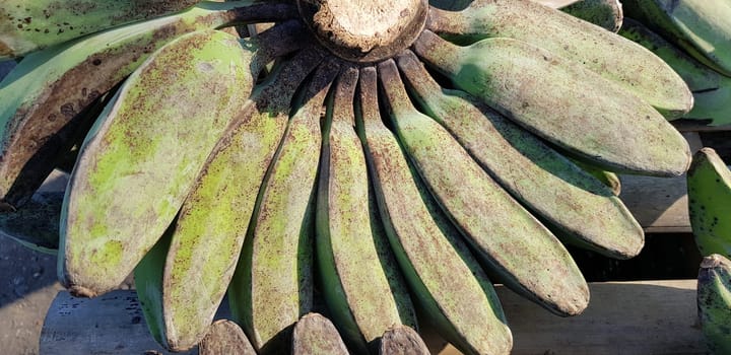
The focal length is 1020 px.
Prompt: Would you say the banana at column 561, row 108 is wider than 2 cm? (yes/no)
Response: yes

Prompt: Quick question, how long is the banana at column 561, row 108? Use centimetres.
Response: 15.0 cm

Prompt: Along the viewing direction, how far away is the banana at column 561, row 108? Use centimetres.
Response: 51.0 cm

